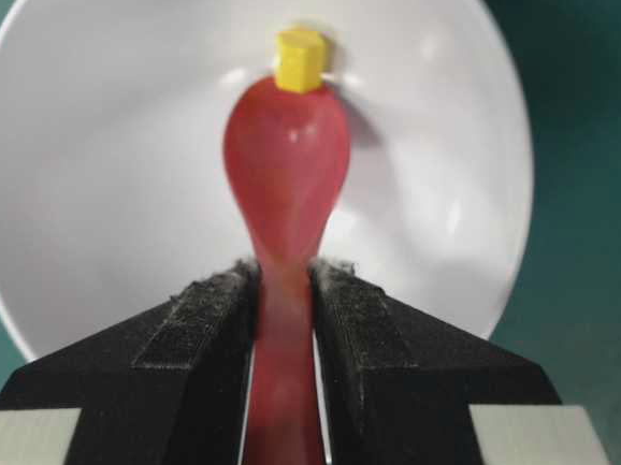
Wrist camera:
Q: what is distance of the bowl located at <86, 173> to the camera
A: About 21.6 centimetres
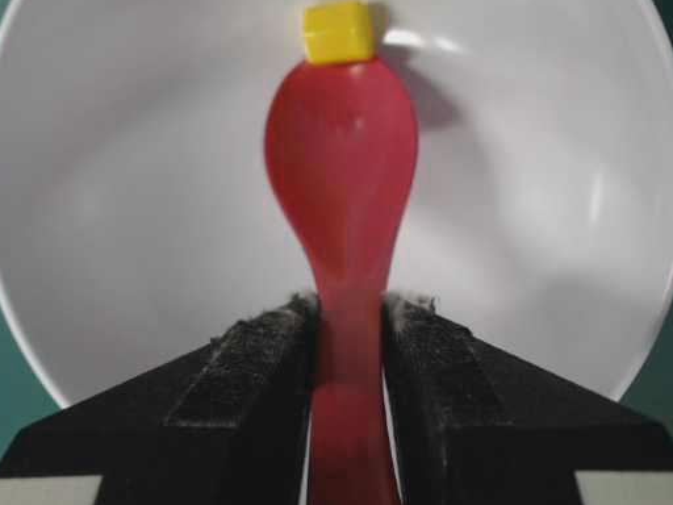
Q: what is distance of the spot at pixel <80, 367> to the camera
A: About 19.9 centimetres
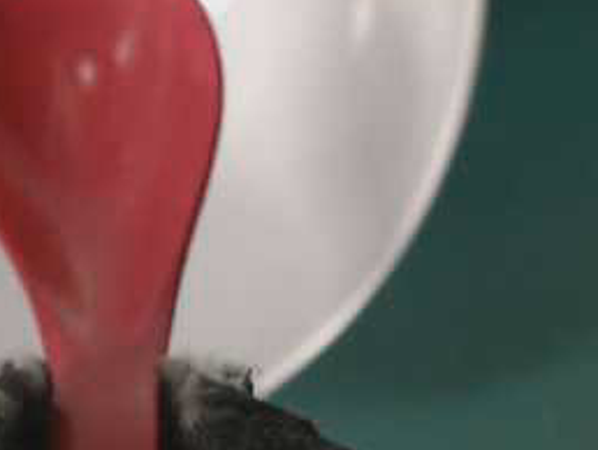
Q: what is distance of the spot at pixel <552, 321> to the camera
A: About 28.5 centimetres
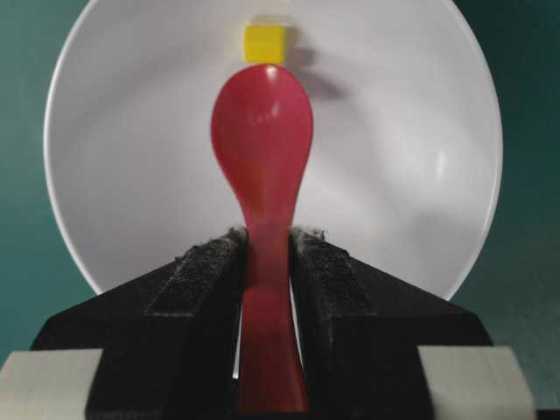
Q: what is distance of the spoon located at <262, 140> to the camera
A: About 17.4 centimetres
